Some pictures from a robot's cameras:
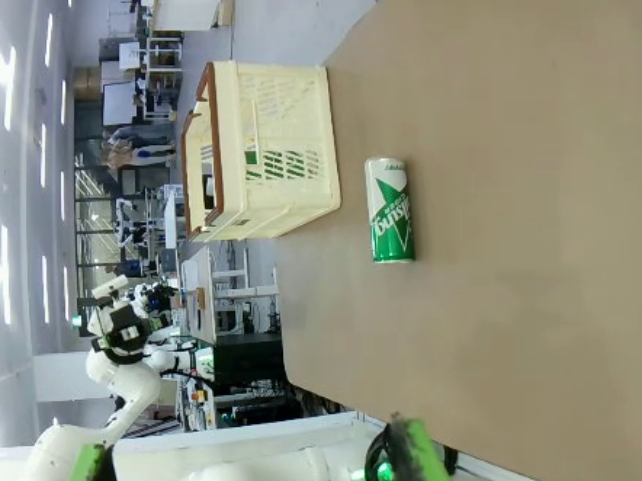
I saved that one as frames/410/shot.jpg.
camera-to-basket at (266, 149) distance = 0.799 metres.
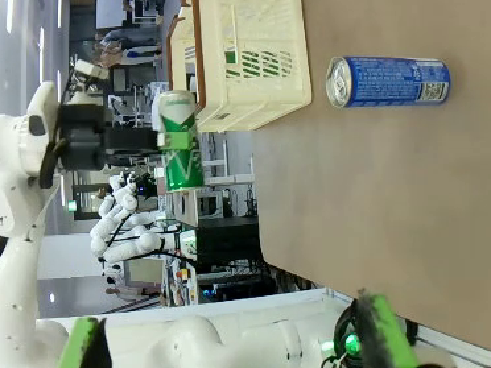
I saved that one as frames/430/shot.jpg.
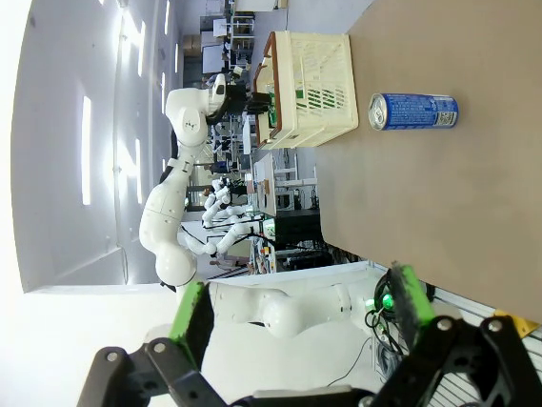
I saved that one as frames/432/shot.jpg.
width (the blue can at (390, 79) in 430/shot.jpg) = 0.050 metres.
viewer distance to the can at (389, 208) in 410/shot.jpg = 0.620 metres.
